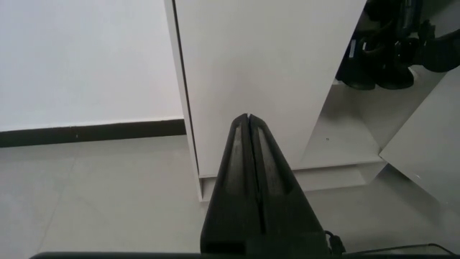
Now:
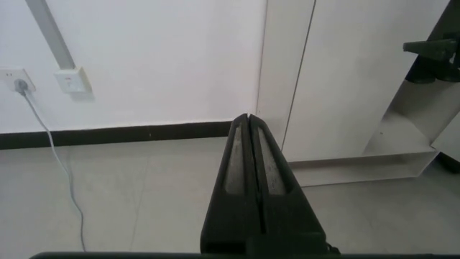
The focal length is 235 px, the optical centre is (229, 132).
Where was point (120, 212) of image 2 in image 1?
[20, 229]
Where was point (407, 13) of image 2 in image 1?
out of view
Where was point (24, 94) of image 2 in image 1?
out of view
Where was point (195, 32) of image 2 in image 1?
[89, 15]
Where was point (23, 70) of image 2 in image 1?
out of view
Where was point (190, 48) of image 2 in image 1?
[88, 36]
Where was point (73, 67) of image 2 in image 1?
out of view
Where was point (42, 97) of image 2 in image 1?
out of view
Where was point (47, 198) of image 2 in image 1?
out of view
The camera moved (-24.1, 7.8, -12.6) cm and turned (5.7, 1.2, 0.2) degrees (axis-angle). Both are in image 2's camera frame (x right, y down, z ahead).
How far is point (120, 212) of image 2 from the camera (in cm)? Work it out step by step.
In image 1: (20, 229)
Lens distortion: small
Without the rotation = (20, 229) rotated by (-5.7, -1.2, -0.2) degrees = (1, 261)
Parallax in x = 1 - 120 = -119 px
Pixels from centre = 1 - 229 = -228 px
Depth = (focal length · move right - pixels from centre · move ahead) / parallax = (235 · (-24.1) - (-228) · (-12.6)) / (-119) = (-5663.5 - 2872.8) / (-119) = -8536.3 / (-119) = 71.7 cm
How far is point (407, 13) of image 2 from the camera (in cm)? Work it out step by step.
In image 1: out of view, so can't triangulate
Depth ≈ 43.7 cm
